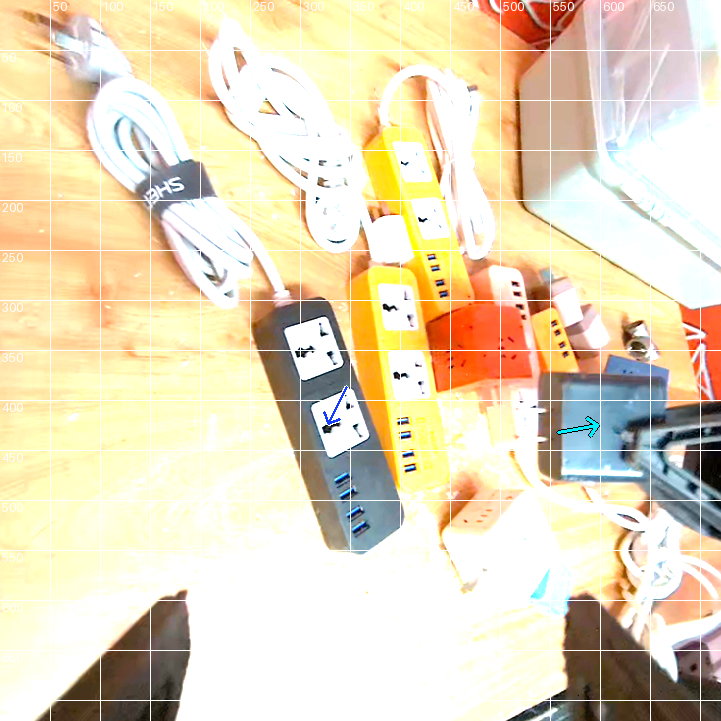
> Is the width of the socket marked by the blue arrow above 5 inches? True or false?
false
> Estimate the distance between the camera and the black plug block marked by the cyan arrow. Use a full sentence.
The black plug block marked by the cyan arrow is at a depth of 8.5 inches.
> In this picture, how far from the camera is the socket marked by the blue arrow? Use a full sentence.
The estimated depth of the socket marked by the blue arrow from the camera is 12.0 inches.
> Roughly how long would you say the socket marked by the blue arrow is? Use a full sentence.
The overall length of the socket marked by the blue arrow works out to 6.2 inches.
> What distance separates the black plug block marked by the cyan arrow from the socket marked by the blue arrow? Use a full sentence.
The black plug block marked by the cyan arrow and the socket marked by the blue arrow sit about 6.2 inches from each other.
